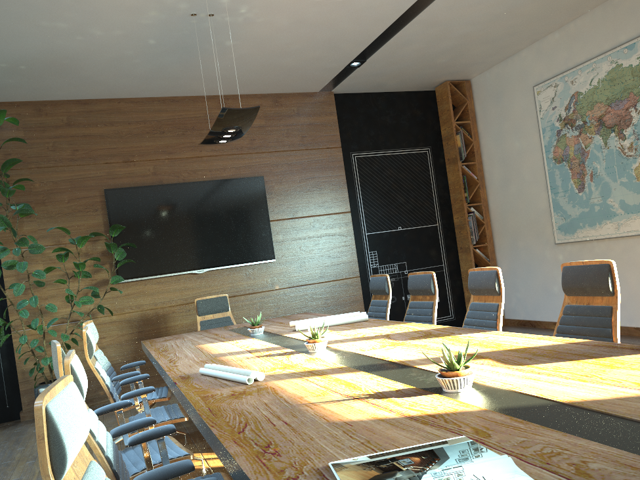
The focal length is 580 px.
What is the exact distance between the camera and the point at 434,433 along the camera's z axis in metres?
1.67

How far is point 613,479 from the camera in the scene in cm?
121

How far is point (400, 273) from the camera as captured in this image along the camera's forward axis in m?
8.65

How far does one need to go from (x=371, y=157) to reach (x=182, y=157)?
2.75 metres

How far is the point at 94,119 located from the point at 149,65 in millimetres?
1277

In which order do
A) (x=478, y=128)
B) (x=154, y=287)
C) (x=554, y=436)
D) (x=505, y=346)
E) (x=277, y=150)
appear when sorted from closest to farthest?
(x=554, y=436) < (x=505, y=346) < (x=154, y=287) < (x=277, y=150) < (x=478, y=128)

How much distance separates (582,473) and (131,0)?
494cm

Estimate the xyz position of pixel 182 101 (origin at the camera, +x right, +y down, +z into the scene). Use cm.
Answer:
(-178, -180, 763)

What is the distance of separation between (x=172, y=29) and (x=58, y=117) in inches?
92.6

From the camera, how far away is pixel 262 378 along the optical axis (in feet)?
9.37

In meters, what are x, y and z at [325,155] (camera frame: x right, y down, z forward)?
(0.07, -1.19, 8.27)

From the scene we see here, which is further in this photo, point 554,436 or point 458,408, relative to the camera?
point 458,408

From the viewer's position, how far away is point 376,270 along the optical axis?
8.51 m

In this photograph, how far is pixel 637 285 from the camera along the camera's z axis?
21.2 feet

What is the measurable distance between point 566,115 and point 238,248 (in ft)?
14.5

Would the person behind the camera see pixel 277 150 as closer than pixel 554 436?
No

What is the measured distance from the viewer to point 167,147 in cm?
751

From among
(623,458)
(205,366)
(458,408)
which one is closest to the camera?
(623,458)

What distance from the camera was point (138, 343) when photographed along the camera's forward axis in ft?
23.5

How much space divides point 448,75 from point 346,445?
756 cm

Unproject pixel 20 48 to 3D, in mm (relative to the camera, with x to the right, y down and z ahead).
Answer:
(-2807, -1795, 5535)

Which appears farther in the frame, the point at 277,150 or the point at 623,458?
the point at 277,150

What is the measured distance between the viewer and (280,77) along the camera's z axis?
24.4 ft
